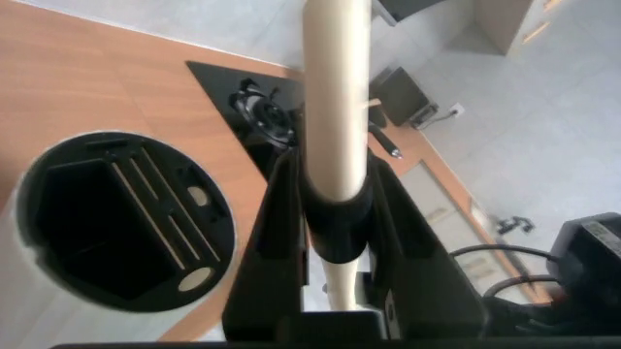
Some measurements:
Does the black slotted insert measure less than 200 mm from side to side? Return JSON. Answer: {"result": true}
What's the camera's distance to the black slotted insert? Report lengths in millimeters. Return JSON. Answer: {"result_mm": 201}
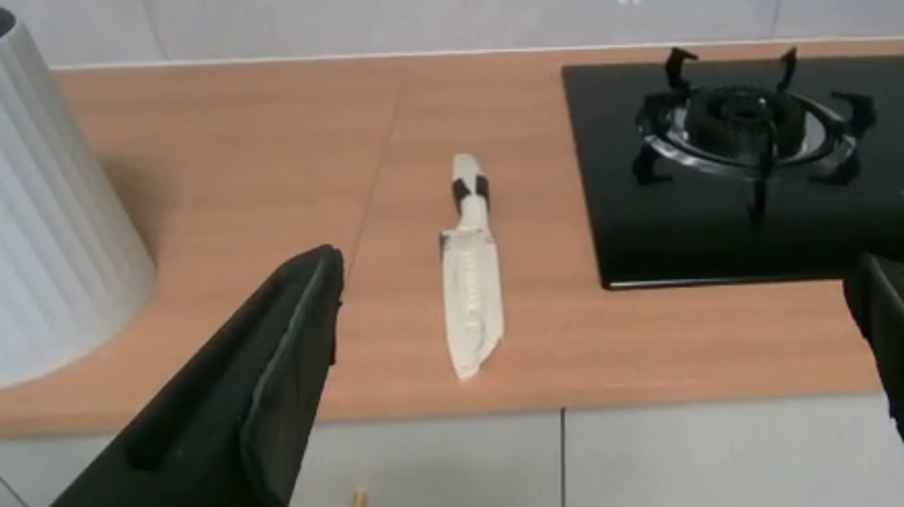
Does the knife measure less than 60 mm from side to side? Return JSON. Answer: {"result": true}
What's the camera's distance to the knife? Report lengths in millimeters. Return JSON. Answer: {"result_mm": 459}
